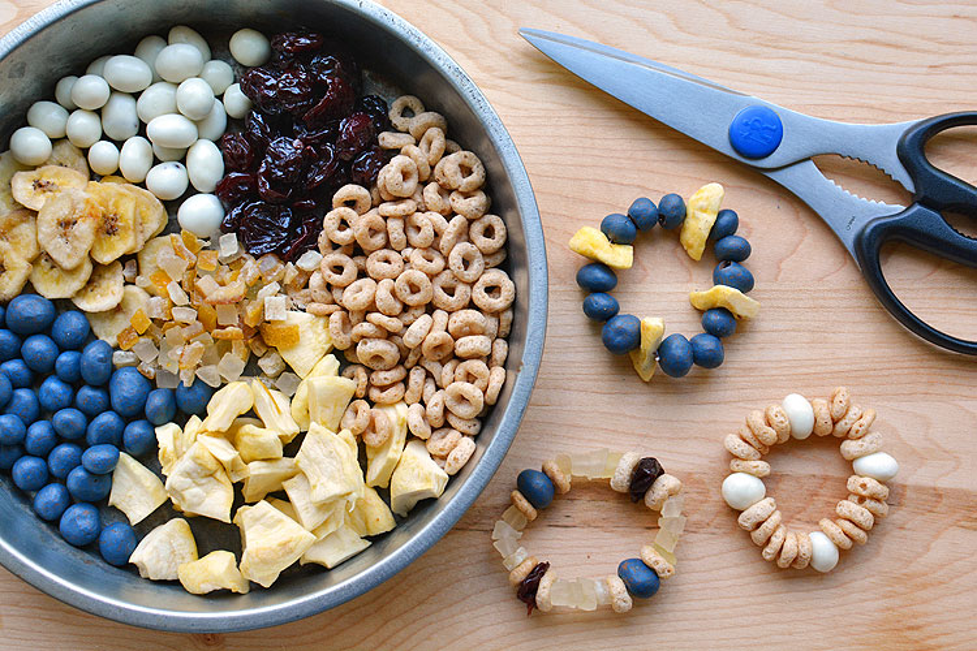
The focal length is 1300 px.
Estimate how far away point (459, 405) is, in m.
0.422
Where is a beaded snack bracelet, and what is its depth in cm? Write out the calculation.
Position in the image: (629, 569)
Opposite edges: (506, 567), (681, 494)
Size in pixels = sqrt((681 - 506)^2 + (567 - 494)^2) = 190 px
Actual size: about 6.3 cm
Depth = focal length * actual size / size in pixels = 1300 * 6.3 / 190 = 43.1 cm
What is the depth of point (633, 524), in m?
0.440
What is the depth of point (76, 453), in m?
0.427
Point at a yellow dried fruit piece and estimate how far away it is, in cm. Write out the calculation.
Position in the image: (700, 219)
Opposite edges: (689, 257), (711, 184)
Size in pixels = sqrt((711 - 689)^2 + (257 - 184)^2) = 76 px
Actual size: about 2.5 cm
Depth = focal length * actual size / size in pixels = 1300 * 2.5 / 76 = 42.8 cm
